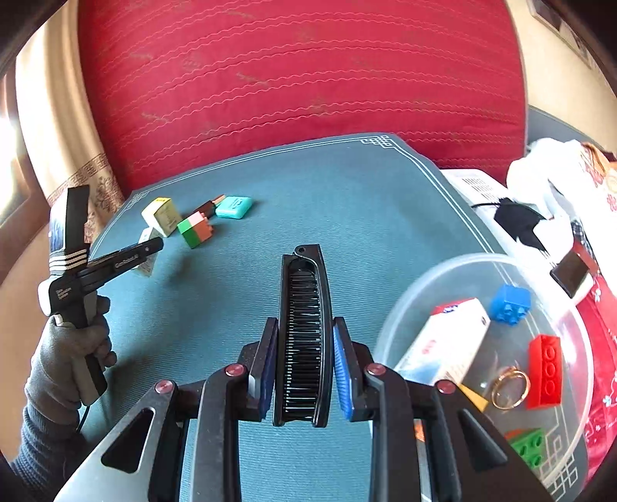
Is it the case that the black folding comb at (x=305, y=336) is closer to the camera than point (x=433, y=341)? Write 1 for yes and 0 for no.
1
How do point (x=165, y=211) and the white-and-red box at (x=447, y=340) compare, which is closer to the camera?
The white-and-red box at (x=447, y=340).
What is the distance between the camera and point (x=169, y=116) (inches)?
About 19.9 in.
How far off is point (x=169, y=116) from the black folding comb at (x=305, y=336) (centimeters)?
About 72.2 cm.
